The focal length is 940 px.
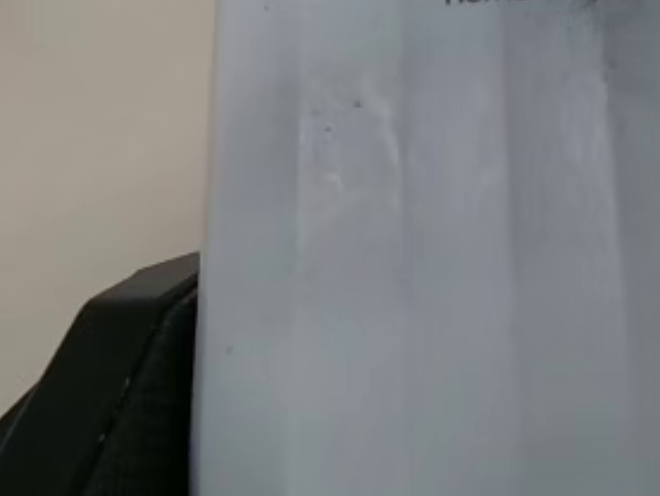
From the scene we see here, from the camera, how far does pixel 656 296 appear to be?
0.06 m

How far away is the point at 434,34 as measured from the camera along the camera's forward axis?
2.88 inches

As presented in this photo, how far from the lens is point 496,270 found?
6.5 cm

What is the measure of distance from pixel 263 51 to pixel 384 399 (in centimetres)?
3.1

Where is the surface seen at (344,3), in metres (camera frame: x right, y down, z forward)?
(0.001, -0.020, 0.076)

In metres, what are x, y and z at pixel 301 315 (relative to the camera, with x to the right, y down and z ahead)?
(-0.002, 0.005, 0.069)

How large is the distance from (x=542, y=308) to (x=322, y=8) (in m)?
0.03

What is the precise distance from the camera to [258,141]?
76mm

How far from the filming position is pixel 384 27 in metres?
0.07

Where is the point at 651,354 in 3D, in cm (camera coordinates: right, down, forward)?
(2.2, 0.7, 6.2)

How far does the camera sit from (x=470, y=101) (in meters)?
0.07

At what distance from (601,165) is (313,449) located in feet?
0.09

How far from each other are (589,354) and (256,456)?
0.03 metres

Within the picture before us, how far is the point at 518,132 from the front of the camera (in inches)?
2.68

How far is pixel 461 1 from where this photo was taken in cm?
7.3

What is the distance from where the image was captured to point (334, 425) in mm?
66
